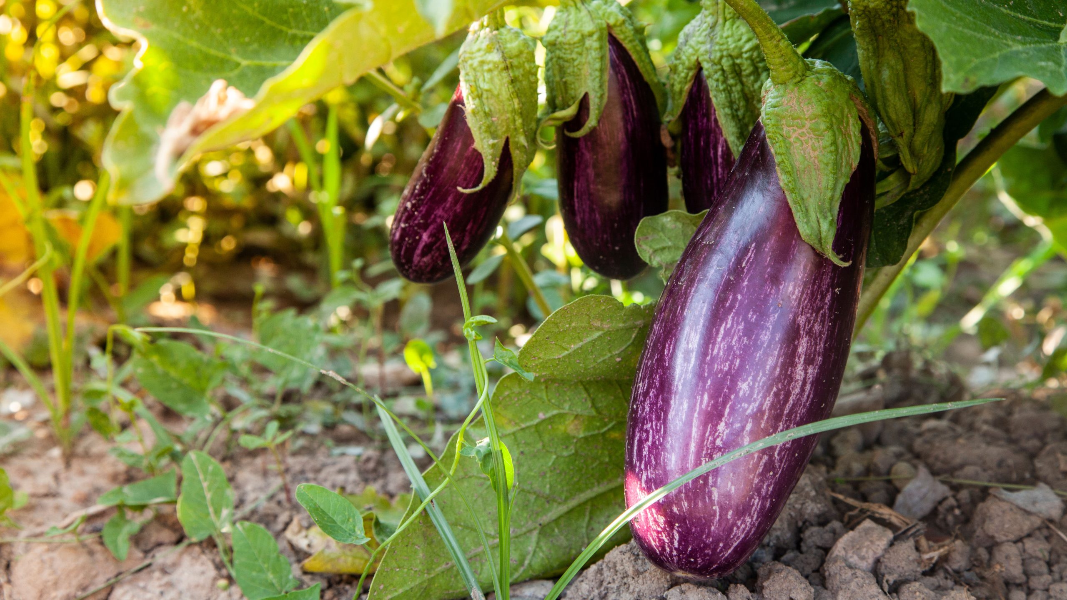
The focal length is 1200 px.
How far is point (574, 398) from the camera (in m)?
0.500
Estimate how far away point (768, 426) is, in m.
0.400
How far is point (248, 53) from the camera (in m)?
0.420
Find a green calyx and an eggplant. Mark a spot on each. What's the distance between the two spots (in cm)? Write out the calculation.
Green calyx: pixel (815, 145), depth ≈ 39.8 cm
Eggplant: pixel (740, 366), depth ≈ 40.0 cm
Gap across the image ≈ 7.7 cm
Depth gap = 40.0 − 39.8 = 0.2 cm
Total distance = √(gap across the image² + depth gap²) = √(7.7² + 0.2²) = 7.7 cm
